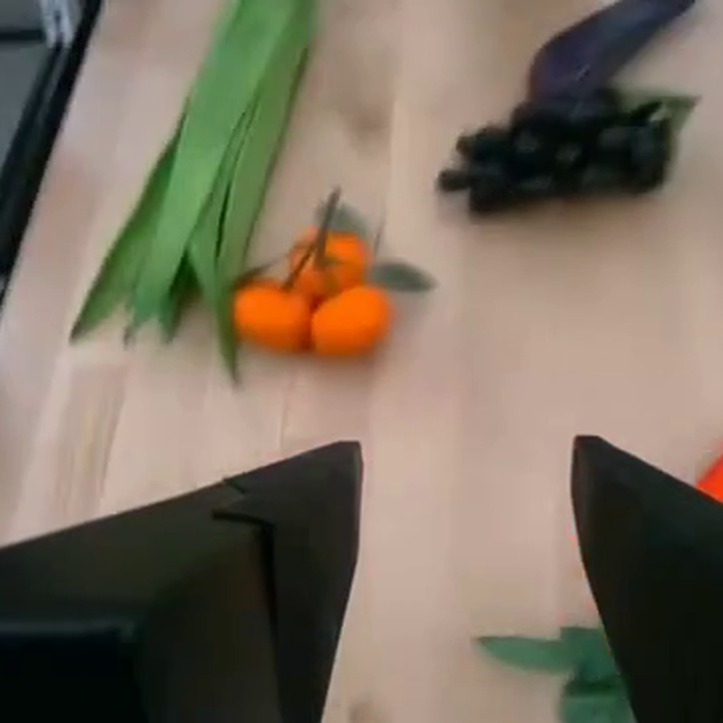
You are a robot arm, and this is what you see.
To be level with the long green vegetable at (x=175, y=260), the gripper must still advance 254 mm.
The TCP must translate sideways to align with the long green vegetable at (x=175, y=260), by 134 mm to the left.
